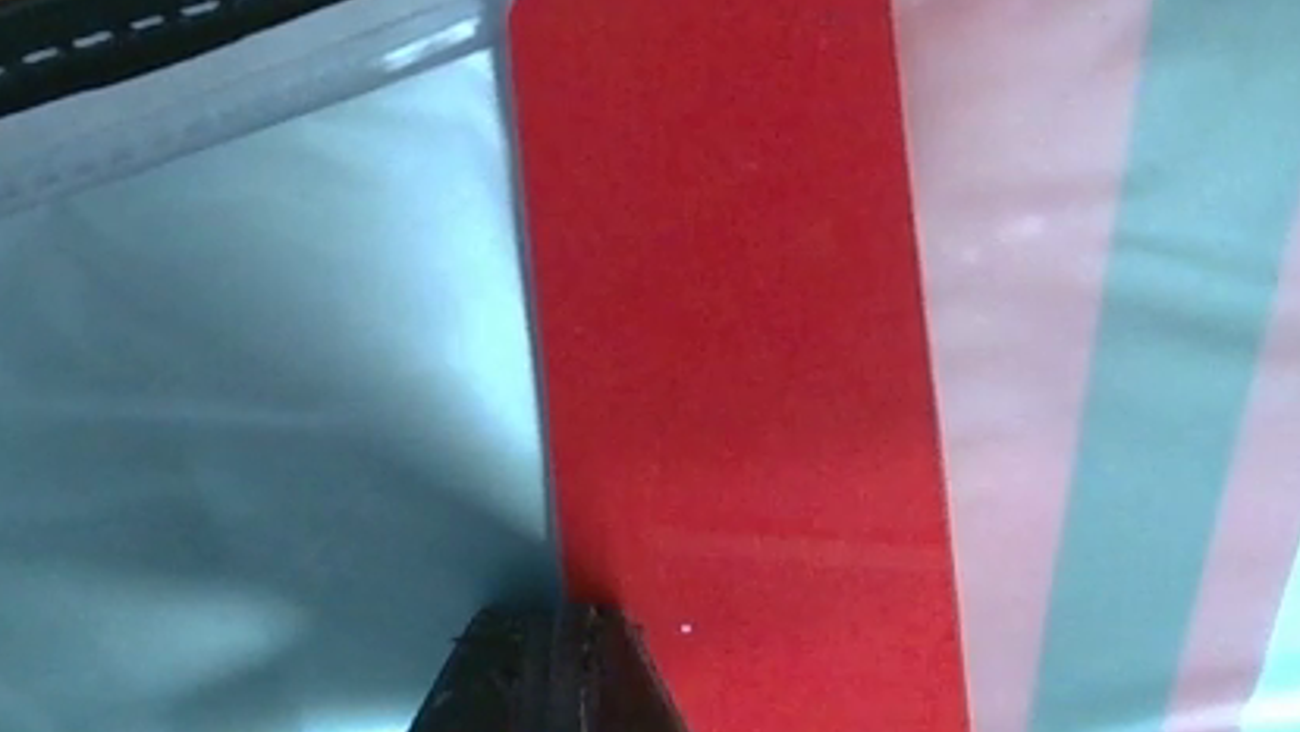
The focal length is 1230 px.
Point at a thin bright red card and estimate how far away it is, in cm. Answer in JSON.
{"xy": [708, 108], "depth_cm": 7.6}
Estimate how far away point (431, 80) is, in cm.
7.4
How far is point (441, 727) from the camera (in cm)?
7.2
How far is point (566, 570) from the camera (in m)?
0.092
